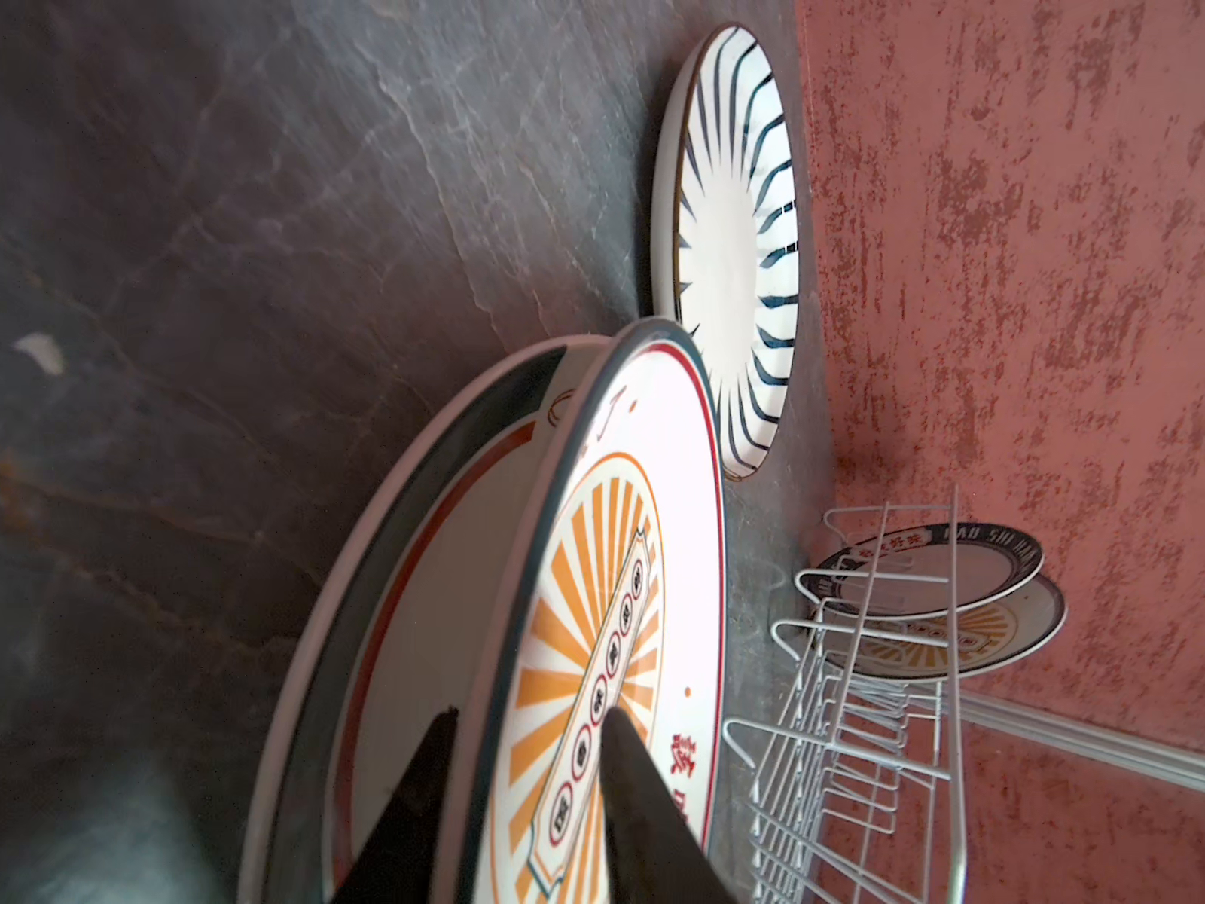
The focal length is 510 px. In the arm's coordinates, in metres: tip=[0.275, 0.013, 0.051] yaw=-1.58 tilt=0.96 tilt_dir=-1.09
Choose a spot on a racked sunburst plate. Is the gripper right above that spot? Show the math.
Racked sunburst plate: pixel (725, 196)
Going straight down, the gripper lands at: (503, 731)
Error right in the image ~ 0.199 m
Error up in the image ~ 0.159 m
Image right, in the arm's axes = (cos(yaw), sin(yaw)) = (cos(-1.58), sin(-1.58)) = (-0.009, -1.000)
Image up, in the arm's axes = (-sin(yaw), cos(yaw)) = (1.000, -0.009)
Move = error right * image right + error up * image up = 0.199 * (-0.009, -1.000) + 0.159 * (1.000, -0.009) = (0.157, -0.200) m
Target = tip + move = (0.275, 0.013) + (0.157, -0.200) = (0.432, -0.187) m
Length of the move = sqrt(0.157**2 + (-0.200)**2) = 0.254 m
Lined up (within 0.02 m)? 0.254 >= 0.02, so no
